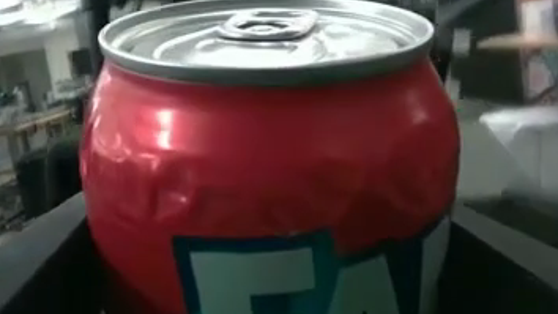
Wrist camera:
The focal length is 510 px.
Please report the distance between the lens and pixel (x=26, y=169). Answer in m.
Its depth is about 3.966 metres.
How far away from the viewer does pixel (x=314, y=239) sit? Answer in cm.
Pixel (x=314, y=239) sits about 7.1 centimetres away.
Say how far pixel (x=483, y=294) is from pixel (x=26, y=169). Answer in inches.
About 173.8 inches, straight-line.
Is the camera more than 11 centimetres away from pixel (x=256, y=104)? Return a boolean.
False
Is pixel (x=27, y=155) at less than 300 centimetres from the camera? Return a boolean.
False
